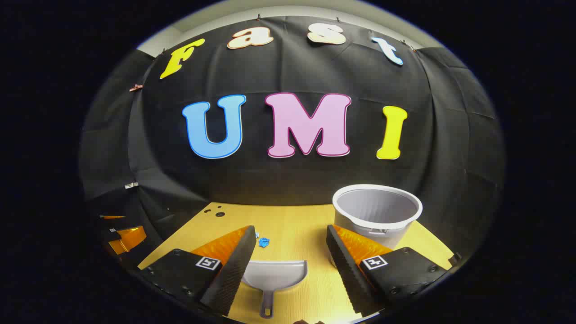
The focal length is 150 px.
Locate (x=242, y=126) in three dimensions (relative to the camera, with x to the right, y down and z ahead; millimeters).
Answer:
(-198, -188, 570)

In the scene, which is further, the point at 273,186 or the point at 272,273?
the point at 273,186

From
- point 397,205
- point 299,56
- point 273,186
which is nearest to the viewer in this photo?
point 397,205

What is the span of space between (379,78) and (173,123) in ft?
3.398

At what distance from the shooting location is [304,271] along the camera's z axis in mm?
309

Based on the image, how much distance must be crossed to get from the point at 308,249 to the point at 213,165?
1.940 feet

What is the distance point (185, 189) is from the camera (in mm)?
685

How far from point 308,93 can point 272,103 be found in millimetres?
152

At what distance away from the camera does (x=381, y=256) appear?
0.063m

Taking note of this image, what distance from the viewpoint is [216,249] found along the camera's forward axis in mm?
86

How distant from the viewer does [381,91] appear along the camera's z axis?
471 mm

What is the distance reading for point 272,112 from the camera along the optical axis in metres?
0.544

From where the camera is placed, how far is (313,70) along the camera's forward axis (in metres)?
0.462

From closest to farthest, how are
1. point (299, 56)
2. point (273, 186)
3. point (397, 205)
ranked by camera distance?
point (397, 205) < point (299, 56) < point (273, 186)

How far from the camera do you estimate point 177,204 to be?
0.649 m

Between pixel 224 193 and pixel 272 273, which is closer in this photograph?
pixel 272 273

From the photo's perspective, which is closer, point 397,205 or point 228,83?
point 397,205

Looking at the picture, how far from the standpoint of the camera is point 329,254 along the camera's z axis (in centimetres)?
37.7

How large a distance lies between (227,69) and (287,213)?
2.686ft

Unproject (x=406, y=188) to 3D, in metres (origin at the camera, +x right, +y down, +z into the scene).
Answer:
(0.712, 0.156, 0.646)

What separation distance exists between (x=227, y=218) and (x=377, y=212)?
64.4 cm

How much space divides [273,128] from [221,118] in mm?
242

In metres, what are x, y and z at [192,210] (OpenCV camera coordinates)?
(-0.585, 0.309, 0.694)
